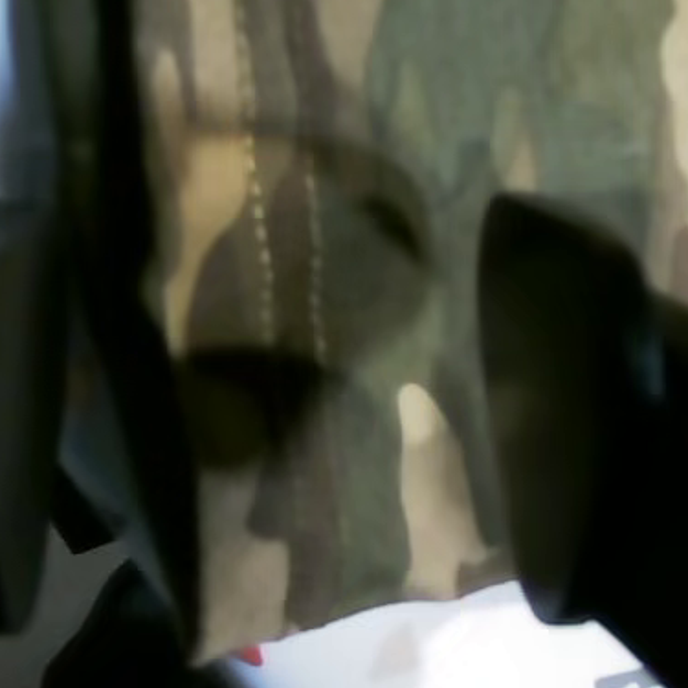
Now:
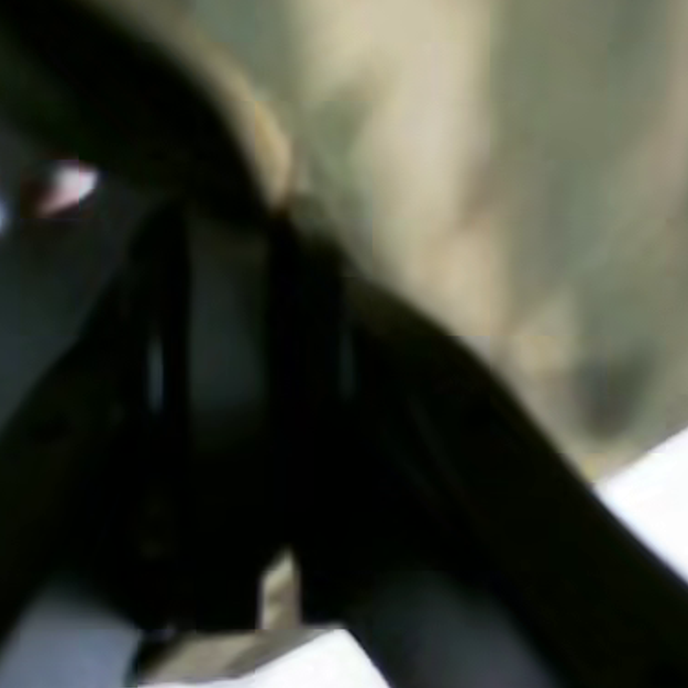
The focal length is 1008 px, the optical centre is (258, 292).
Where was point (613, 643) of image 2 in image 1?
on the gripper
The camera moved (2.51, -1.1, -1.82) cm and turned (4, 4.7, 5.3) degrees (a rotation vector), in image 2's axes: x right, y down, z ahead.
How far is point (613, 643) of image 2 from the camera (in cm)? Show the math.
Match in image 1: it moves with the camera, so can't triangulate
Depth ≈ 5.9 cm
